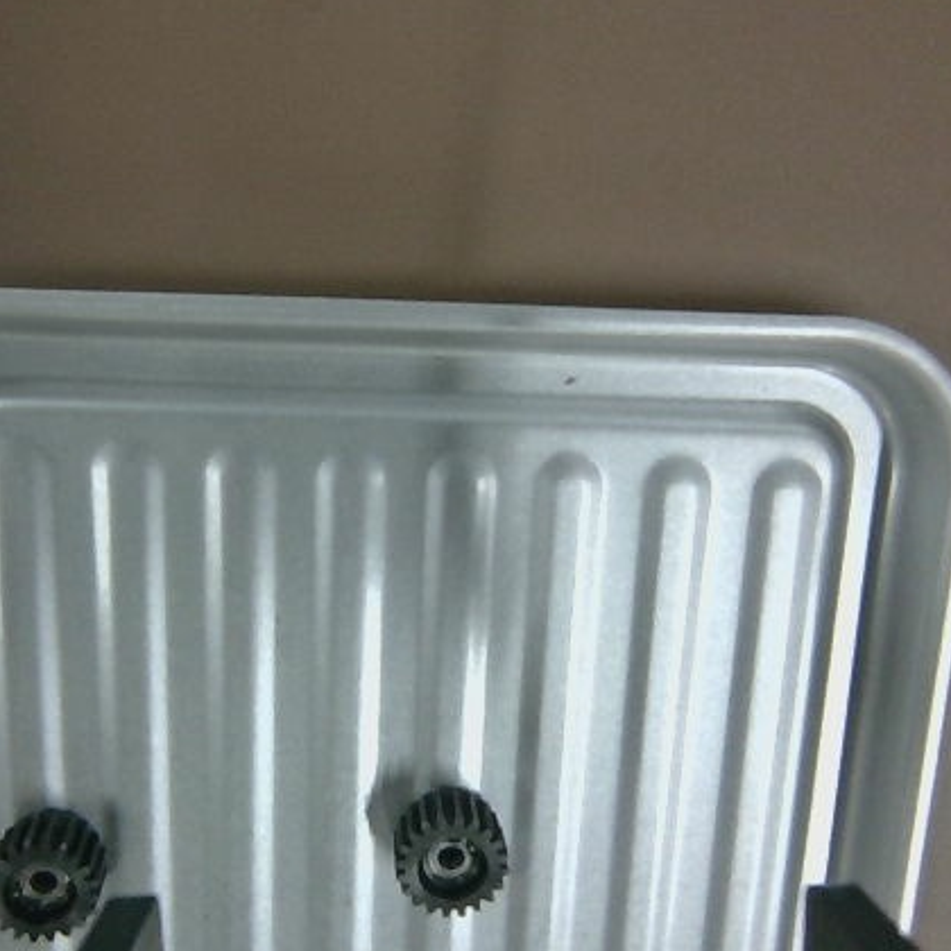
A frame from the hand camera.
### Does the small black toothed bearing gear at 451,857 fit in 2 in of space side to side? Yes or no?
Yes.

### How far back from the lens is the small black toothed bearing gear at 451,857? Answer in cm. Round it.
About 20 cm from the camera.

